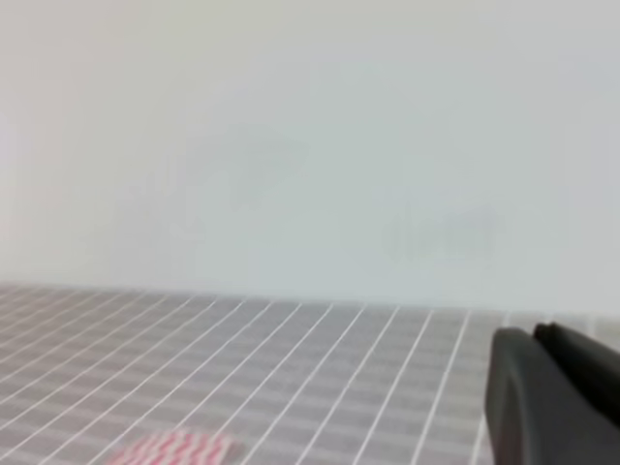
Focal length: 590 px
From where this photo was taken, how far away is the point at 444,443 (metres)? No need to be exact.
0.51
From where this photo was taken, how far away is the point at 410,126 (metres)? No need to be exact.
0.72
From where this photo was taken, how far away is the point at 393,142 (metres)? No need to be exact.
0.74
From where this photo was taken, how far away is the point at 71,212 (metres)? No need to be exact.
0.99
